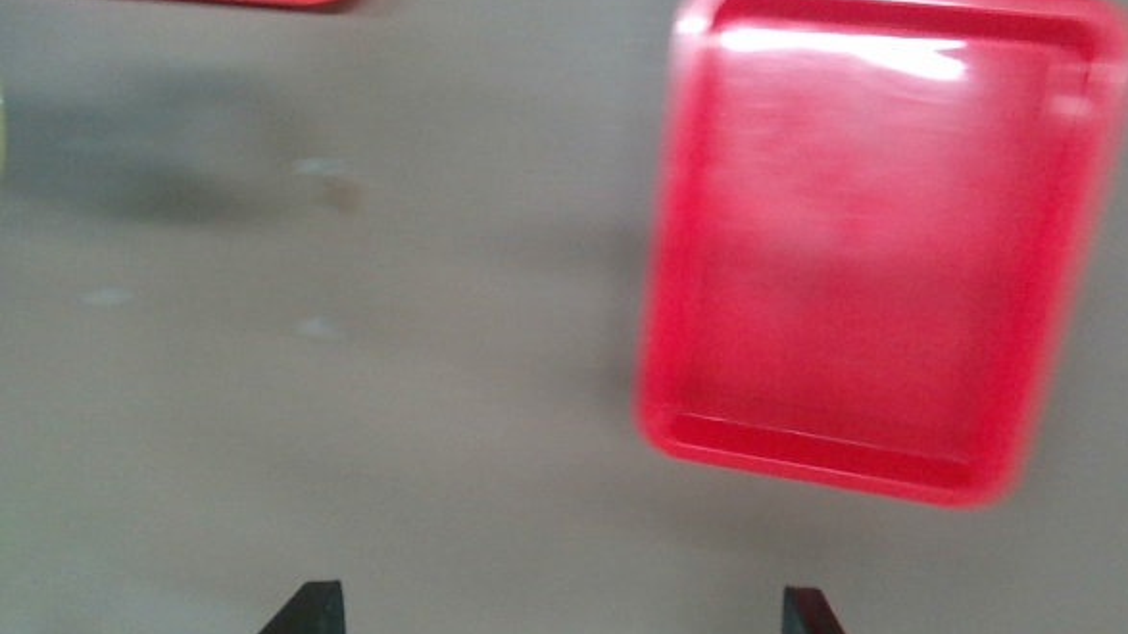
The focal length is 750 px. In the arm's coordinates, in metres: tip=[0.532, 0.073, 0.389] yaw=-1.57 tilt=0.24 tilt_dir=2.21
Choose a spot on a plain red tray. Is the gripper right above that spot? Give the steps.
Plain red tray: at (890, 150)
Going straight down, the gripper lands at: (703, 278)
Offset right in the image ≈ 0.122 m
Offset up in the image ≈ 0.090 m
Image right, in the arm's axes = (cos(yaw), sin(yaw)) = (cos(-1.57), sin(-1.57)) = (0.001, -1.000)
Image up, in the arm's axes = (-sin(yaw), cos(yaw)) = (1.000, 0.001)
Move = offset right × image right + offset up × image up = 0.122 × (0.001, -1.000) + 0.090 × (1.000, 0.001) = (0.090, -0.122) m
Goal = tip + move = (0.532, 0.073) + (0.090, -0.122) = (0.622, -0.049) m
Distance to move = √(0.090² + (-0.122)²) = 0.152 m
Lined up (within 0.02 m)? 0.152 ≥ 0.02, so no
